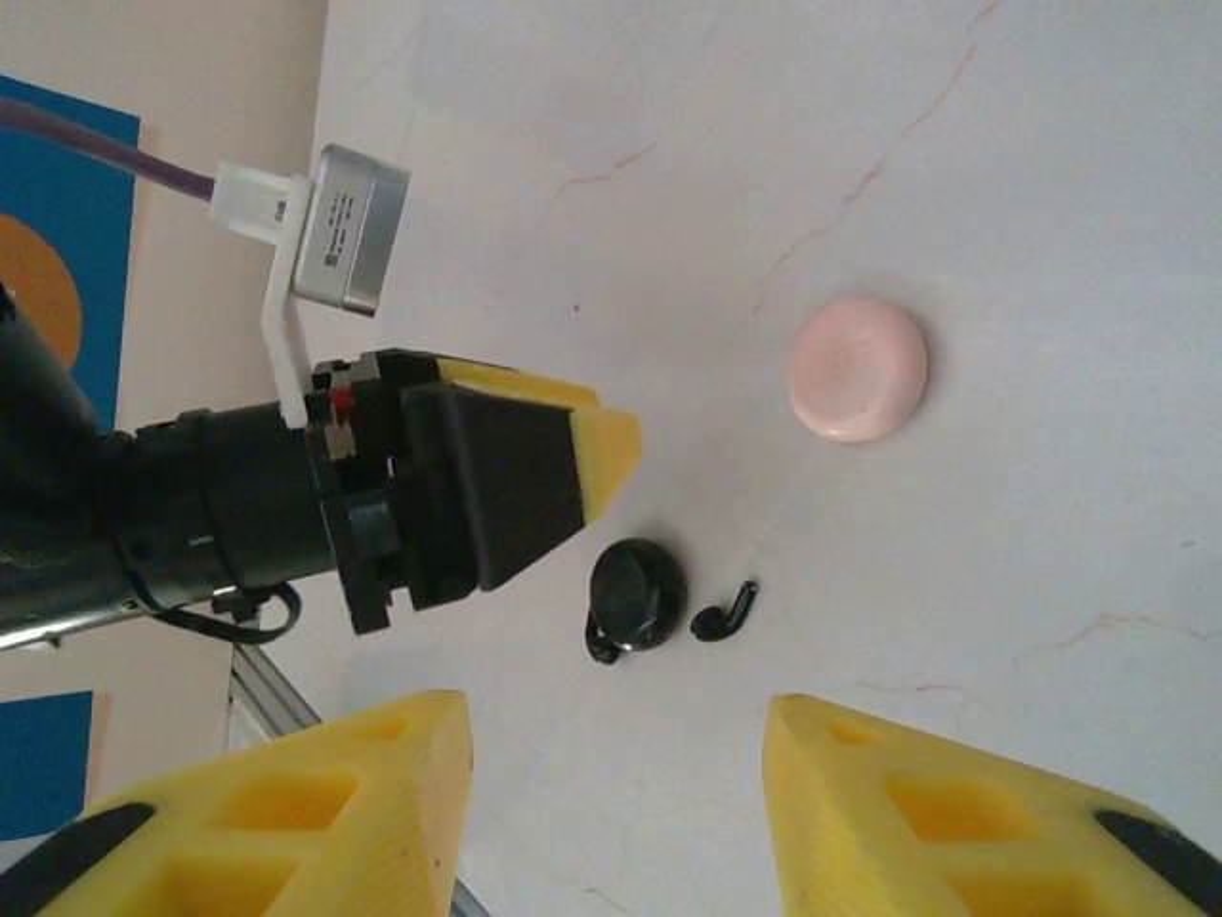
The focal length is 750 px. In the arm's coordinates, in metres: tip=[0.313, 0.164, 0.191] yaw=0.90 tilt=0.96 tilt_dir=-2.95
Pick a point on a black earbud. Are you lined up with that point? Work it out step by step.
Black earbud: at (715, 625)
Spot straight below the gripper: (1073, 618)
Offset right in the picture ≈ -0.126 m
Offset up in the picture ≈ -0.012 m
Picture right, in the arm's axes = (cos(yaw), sin(yaw)) = (cos(0.90), sin(0.90)) = (0.622, 0.783)
Picture up, in the arm's axes = (-sin(yaw), cos(yaw)) = (-0.783, 0.622)
Move = offset right * picture right + offset up * picture up = -0.126 * (0.622, 0.783) + (-0.012) * (-0.783, 0.622) = (-0.069, -0.106) m
Target = tip + move = (0.313, 0.164) + (-0.069, -0.106) = (0.244, 0.058) m
Distance to move = sqrt((-0.069)^2 + (-0.106)^2) = 0.126 m
Lined up (within 0.02 m)? 0.126 >= 0.02, so no
